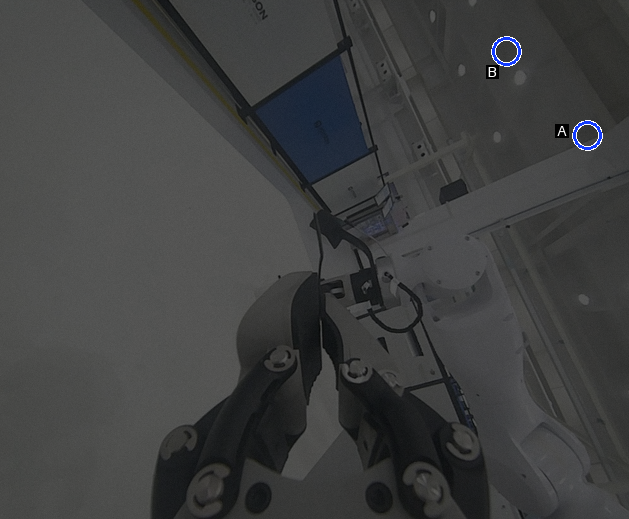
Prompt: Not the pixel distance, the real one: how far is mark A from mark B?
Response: Estimated: 1.4 m.

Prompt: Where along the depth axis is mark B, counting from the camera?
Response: I'd say 3.5 m.

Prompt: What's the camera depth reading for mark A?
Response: Looks like 2.9 m.

